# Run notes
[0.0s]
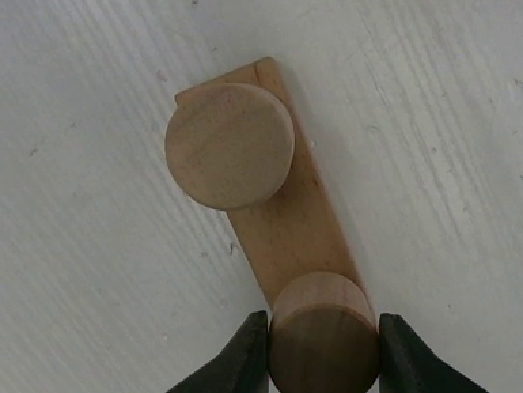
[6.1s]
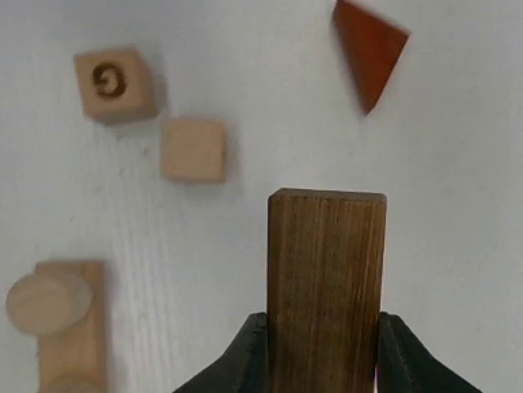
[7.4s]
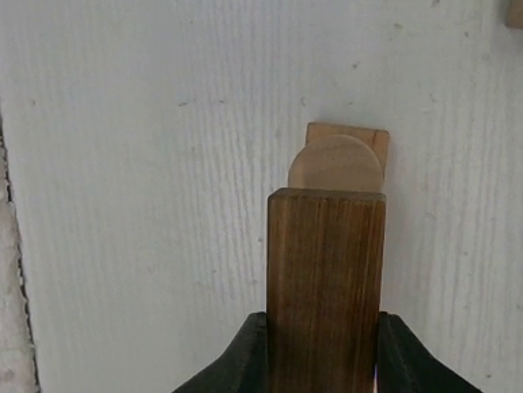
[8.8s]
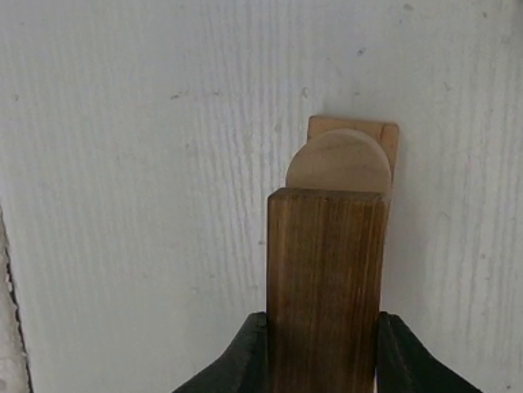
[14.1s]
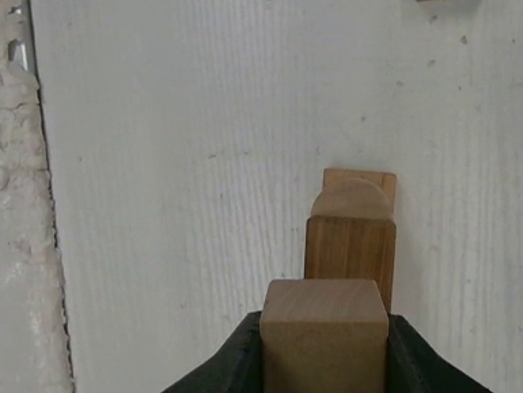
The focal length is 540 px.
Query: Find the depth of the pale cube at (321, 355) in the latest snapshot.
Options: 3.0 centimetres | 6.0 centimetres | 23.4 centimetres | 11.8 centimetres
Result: 11.8 centimetres
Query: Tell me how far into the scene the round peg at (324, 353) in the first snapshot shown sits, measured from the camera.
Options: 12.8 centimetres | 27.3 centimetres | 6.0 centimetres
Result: 12.8 centimetres
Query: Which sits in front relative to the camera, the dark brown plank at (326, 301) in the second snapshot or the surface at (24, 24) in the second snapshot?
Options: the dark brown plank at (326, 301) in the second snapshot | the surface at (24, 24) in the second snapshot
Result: the dark brown plank at (326, 301) in the second snapshot
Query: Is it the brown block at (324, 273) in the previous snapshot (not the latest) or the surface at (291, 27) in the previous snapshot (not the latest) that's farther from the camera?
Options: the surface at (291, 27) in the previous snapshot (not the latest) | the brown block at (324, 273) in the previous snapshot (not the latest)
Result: the surface at (291, 27) in the previous snapshot (not the latest)
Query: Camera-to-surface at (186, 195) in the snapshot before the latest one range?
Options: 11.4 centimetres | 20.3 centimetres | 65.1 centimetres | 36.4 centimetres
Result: 20.3 centimetres
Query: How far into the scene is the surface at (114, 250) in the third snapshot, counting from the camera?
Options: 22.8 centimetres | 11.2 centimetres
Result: 22.8 centimetres
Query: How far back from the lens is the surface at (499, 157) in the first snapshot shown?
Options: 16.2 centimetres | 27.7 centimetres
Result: 16.2 centimetres
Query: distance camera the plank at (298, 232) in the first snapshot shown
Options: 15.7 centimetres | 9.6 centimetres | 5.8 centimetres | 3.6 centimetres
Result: 15.7 centimetres
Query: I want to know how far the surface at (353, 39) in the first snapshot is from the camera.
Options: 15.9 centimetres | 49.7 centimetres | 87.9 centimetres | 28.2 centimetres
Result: 15.9 centimetres
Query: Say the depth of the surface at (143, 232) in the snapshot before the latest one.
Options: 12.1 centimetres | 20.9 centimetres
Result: 20.9 centimetres
